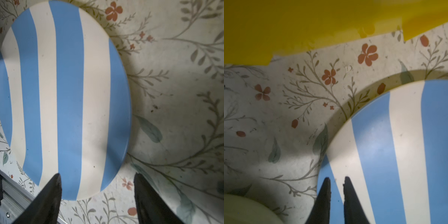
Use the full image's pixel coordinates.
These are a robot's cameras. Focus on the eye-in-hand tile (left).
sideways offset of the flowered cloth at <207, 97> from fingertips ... Right: 7.3 cm.
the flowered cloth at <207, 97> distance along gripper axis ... 1.5 cm.
